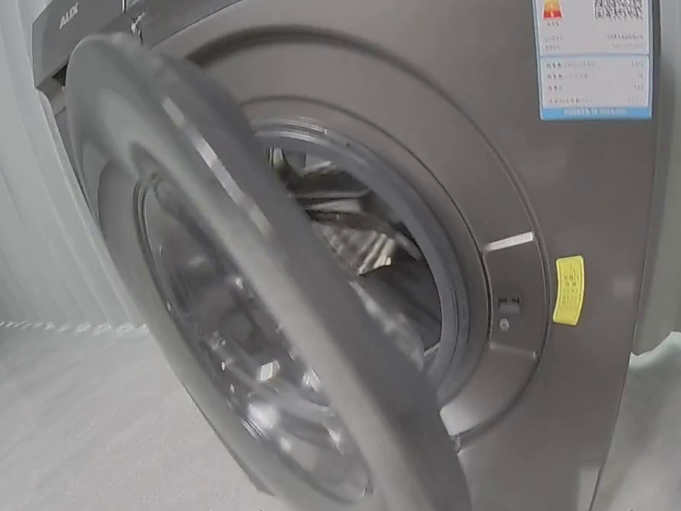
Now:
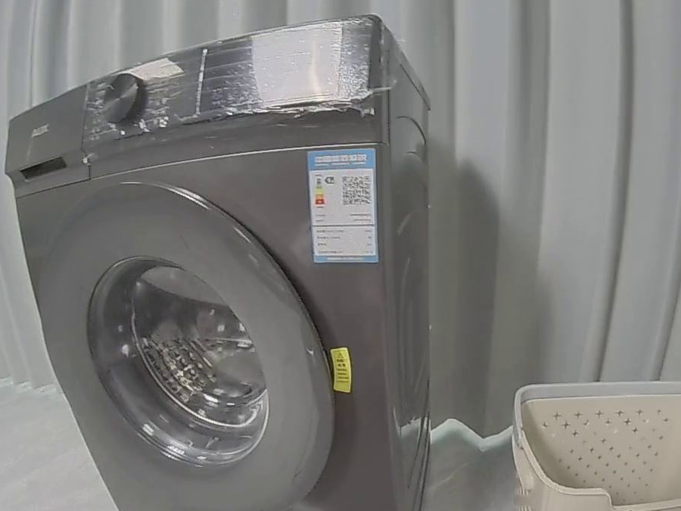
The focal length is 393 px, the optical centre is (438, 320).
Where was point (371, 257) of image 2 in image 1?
[640, 108]
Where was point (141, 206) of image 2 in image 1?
[227, 70]
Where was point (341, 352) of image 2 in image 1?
[572, 264]
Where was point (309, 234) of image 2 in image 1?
[531, 71]
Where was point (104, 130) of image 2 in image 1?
out of view
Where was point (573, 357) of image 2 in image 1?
out of view
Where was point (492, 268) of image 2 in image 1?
[661, 151]
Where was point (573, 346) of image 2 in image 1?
out of view
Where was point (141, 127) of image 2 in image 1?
out of view
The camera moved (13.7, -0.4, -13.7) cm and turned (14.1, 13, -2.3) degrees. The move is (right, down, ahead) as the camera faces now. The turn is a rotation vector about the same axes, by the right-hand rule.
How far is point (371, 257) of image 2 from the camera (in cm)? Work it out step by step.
Match in image 1: (640, 108)
Lens distortion: too large to triangulate
Depth by eye ~ 38.1 cm
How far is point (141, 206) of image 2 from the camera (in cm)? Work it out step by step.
Match in image 1: (227, 70)
Lens distortion: too large to triangulate
Depth by eye ~ 38.3 cm
